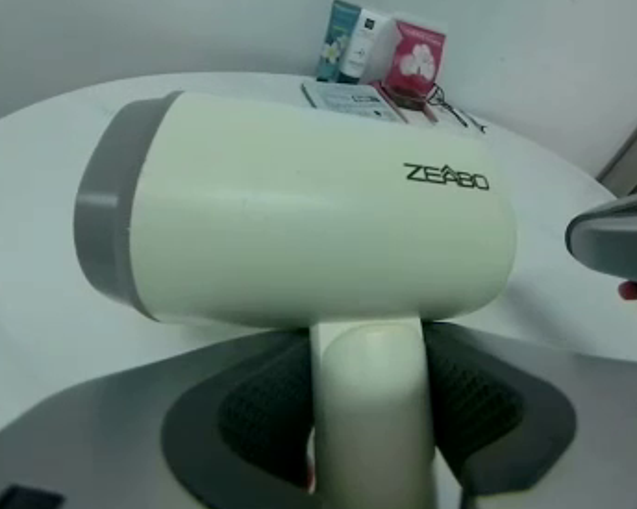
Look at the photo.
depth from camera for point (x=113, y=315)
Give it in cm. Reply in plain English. Measured from the camera, point (x=113, y=315) is 13.1 centimetres away.
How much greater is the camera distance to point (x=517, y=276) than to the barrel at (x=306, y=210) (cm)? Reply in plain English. Behind the barrel at (x=306, y=210), at a greater camera distance, sits point (x=517, y=276), by 15.4 centimetres.
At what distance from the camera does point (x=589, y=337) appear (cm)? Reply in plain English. From where the picture was taken, point (x=589, y=337) is about 19.6 centimetres away.
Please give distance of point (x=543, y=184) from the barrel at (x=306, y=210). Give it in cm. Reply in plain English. The barrel at (x=306, y=210) lies at a distance from point (x=543, y=184) of about 48.1 centimetres.
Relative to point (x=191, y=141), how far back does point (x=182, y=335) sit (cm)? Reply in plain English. Point (x=182, y=335) is more remote from the camera than point (x=191, y=141) by 7.3 centimetres.
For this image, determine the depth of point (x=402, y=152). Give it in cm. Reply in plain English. Point (x=402, y=152) has a depth from the camera of 7.1 centimetres.
